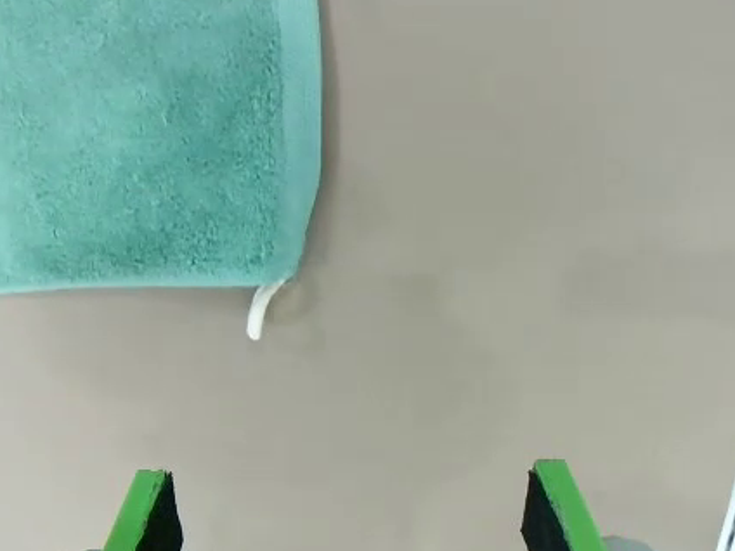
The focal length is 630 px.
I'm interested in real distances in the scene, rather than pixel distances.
Tell me how far it is between the point at [219, 316] and the point at [562, 104]. Tell me briefly.
Answer: I'd say 6.9 inches.
What's the distance from my viewpoint to the point at [52, 323]? Tell me briefly.
Answer: Somewhere near 11.8 inches.
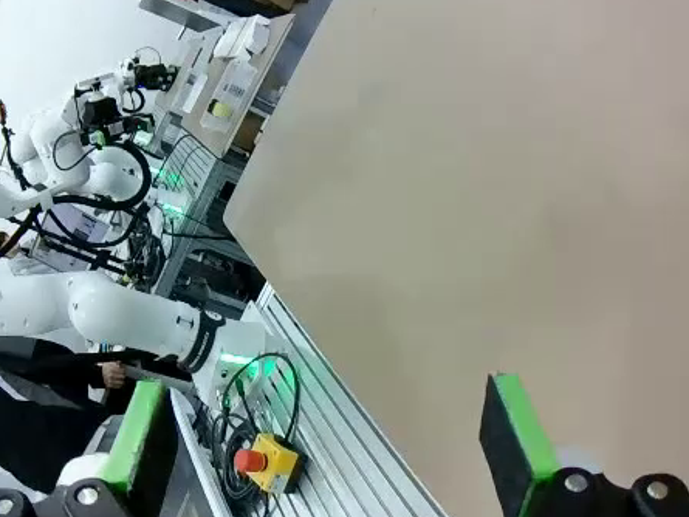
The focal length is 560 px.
Tell me how far it is between the point at [503, 284] and the point at [217, 243]. Tell me briefly.
Answer: I'd say 71.4 inches.
What's the distance from my viewpoint to the point at [133, 293]? Tell me briefly.
Answer: Somewhere near 37.6 inches.
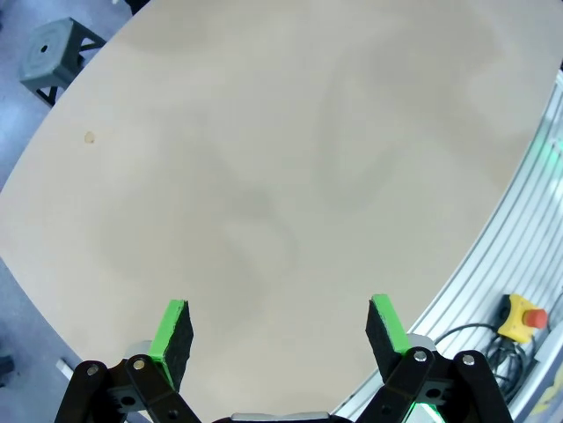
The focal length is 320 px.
Tell me how far it is between the point at [405, 146] and the point at [302, 408]. Tell me briefly.
Answer: I'd say 14.5 inches.
What's the distance from my viewpoint to the point at [405, 146]? Tell me briefly.
Answer: Somewhere near 15.2 inches.
